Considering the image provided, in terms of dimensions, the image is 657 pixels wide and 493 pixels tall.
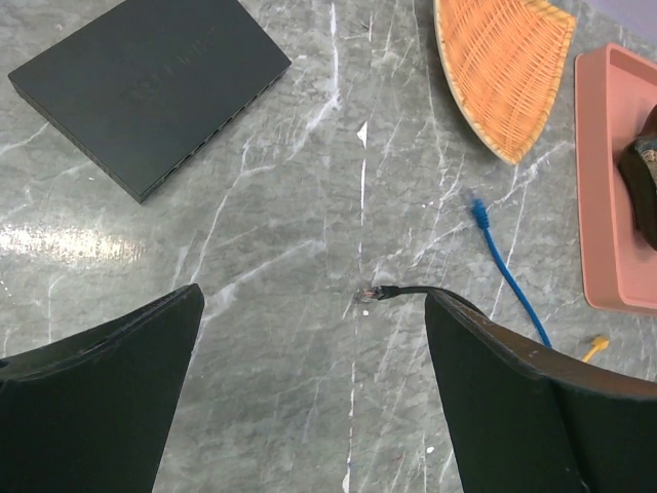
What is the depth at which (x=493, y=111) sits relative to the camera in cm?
43.4

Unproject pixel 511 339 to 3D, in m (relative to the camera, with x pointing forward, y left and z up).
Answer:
(0.095, -0.044, -0.021)

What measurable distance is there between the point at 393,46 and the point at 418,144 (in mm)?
100

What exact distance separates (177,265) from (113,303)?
4.8cm

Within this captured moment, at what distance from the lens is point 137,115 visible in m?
0.262

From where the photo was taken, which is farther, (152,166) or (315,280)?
(315,280)

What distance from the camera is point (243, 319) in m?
0.304

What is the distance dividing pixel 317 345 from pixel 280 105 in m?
0.202

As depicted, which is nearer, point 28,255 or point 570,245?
point 28,255

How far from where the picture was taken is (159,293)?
0.918 feet

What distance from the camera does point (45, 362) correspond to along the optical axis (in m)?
0.078

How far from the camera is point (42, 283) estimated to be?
251mm

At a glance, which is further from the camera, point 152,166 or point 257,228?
point 257,228

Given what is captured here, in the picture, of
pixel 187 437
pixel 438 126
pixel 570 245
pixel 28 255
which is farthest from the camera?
pixel 570 245

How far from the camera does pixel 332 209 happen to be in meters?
0.347

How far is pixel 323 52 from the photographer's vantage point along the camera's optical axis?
360mm

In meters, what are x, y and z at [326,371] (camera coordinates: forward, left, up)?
(0.329, 0.000, -0.100)

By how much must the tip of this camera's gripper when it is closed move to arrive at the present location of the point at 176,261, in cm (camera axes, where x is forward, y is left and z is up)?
(13.8, 10.2, 0.9)

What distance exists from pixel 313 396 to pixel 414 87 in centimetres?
30.8

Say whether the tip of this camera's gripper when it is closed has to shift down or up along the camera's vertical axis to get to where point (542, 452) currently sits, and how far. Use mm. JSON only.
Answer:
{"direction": "down", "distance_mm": 17}

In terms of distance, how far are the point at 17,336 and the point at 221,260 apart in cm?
13.2

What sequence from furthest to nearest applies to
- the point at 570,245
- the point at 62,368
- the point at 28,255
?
the point at 570,245 > the point at 28,255 > the point at 62,368

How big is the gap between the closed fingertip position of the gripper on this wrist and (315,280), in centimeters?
18.4

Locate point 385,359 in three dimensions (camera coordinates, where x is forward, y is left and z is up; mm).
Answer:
(354, -51, -98)

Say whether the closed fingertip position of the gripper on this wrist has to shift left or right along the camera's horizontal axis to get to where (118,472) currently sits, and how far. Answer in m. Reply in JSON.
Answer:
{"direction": "left", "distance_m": 0.043}

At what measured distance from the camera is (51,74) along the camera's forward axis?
24.3 centimetres

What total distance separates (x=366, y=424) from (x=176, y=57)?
1.053ft
